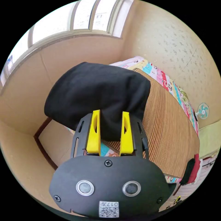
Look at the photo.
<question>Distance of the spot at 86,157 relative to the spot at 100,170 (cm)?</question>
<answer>Looks like 1.7 cm.</answer>
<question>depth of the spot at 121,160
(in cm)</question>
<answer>The depth is 4.8 cm.</answer>
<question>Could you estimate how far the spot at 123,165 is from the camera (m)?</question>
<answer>0.044 m, roughly.</answer>
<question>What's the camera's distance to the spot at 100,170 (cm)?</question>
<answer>4.0 cm or so.</answer>
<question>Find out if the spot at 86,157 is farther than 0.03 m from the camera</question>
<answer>yes</answer>
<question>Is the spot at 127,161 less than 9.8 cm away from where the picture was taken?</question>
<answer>yes</answer>
